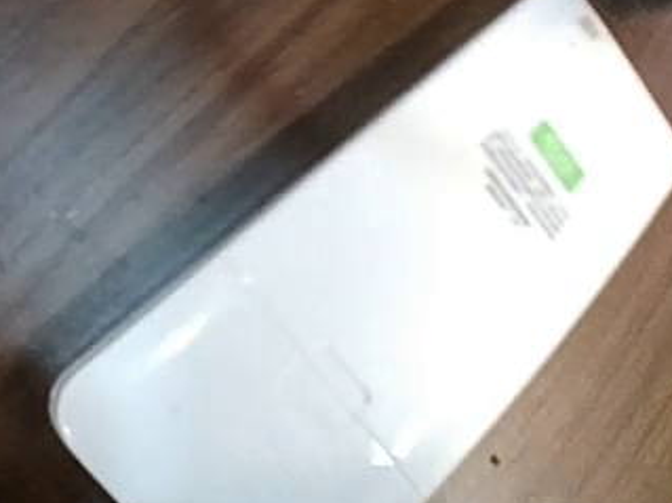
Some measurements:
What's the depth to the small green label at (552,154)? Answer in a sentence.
By my estimate, the small green label at (552,154) is 13.4 centimeters from the camera.
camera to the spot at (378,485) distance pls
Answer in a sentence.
The camera sees the spot at (378,485) at a depth of 11.1 centimeters.
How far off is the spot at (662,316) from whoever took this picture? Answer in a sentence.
The spot at (662,316) is at a depth of 16.7 centimeters.
